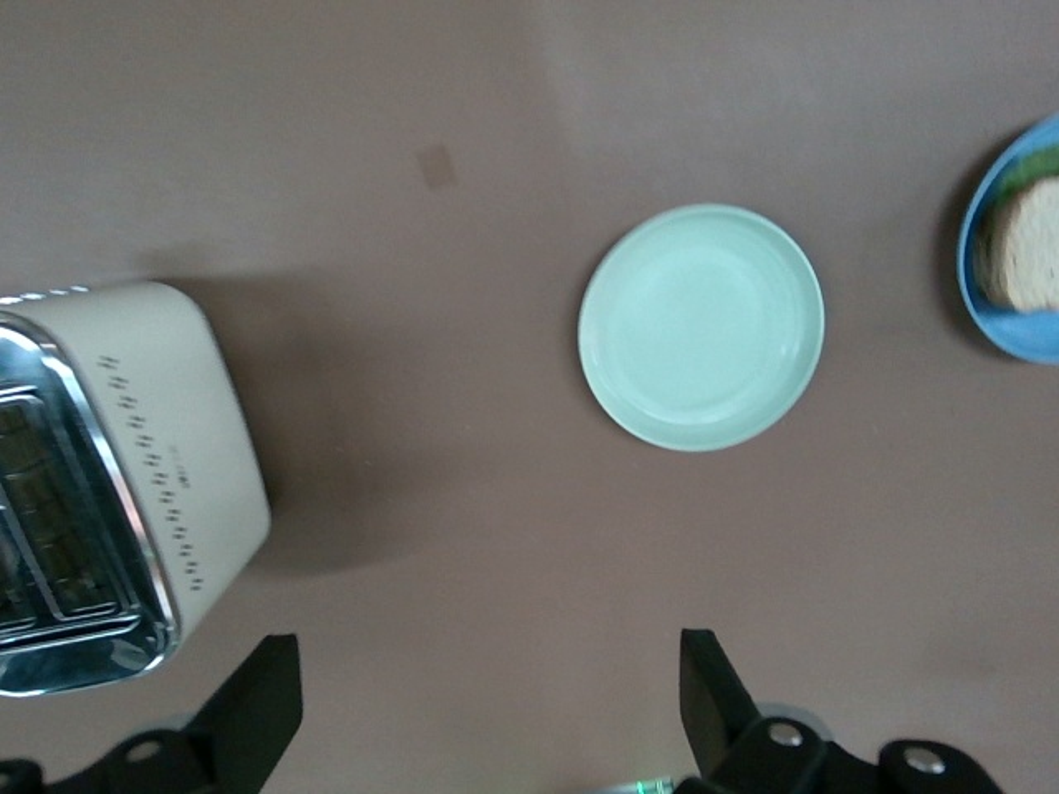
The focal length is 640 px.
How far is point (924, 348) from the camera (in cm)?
54.9
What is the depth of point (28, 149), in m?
0.491
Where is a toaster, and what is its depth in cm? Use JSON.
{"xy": [124, 480], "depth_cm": 38.5}
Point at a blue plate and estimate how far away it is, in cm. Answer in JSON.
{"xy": [990, 311], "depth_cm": 52.8}
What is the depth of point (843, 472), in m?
0.580
